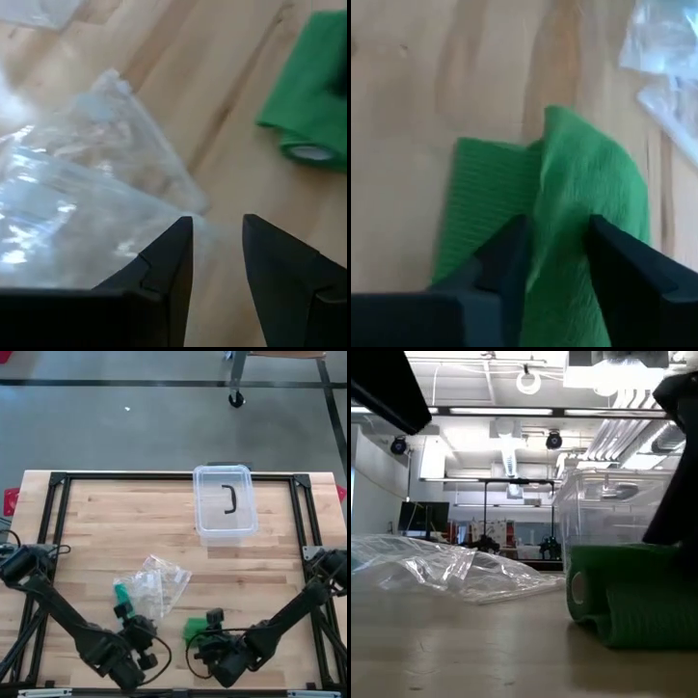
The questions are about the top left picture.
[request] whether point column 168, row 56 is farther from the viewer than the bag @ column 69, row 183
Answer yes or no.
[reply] Yes.
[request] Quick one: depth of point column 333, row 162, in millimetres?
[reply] 205 millimetres.
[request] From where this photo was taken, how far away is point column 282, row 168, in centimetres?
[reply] 22.6 centimetres.
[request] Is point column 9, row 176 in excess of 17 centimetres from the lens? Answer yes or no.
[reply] Yes.
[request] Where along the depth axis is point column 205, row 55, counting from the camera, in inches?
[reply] 11.4 inches.
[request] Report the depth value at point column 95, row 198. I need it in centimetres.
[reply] 24.6 centimetres.
